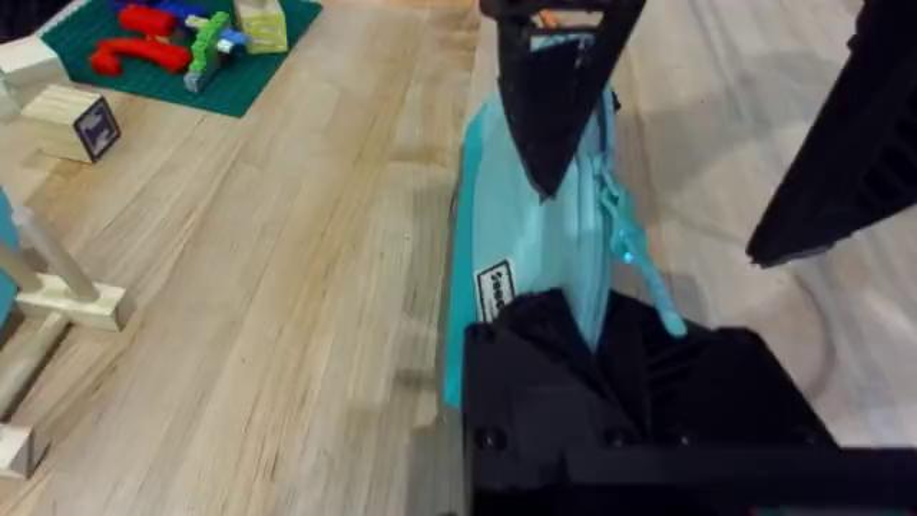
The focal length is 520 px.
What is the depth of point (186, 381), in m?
0.235
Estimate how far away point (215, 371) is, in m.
0.239
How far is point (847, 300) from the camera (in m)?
0.319
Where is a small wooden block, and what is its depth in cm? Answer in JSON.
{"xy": [79, 122], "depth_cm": 28.8}
